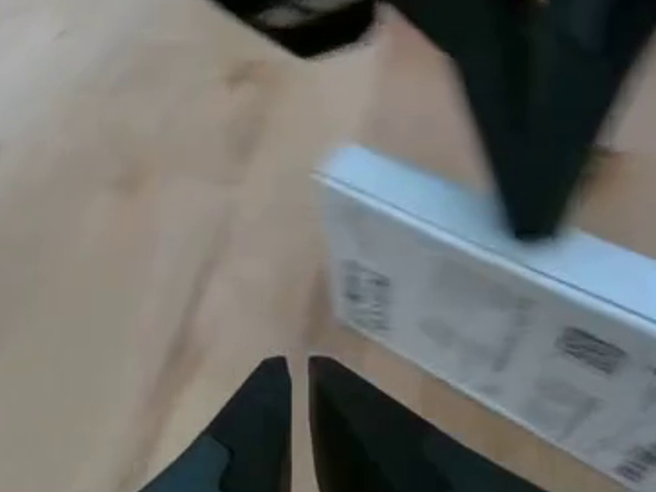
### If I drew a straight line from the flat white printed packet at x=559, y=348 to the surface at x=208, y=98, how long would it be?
About 21.6 cm.

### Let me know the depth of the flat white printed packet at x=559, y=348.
About 15.3 cm.

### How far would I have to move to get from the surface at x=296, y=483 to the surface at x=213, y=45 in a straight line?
About 24.2 cm.

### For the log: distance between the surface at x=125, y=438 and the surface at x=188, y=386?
About 2.9 cm.

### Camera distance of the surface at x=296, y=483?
About 18.6 cm.

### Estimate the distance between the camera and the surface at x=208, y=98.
About 30.1 cm.

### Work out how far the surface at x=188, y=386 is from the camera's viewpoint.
About 20.7 cm.

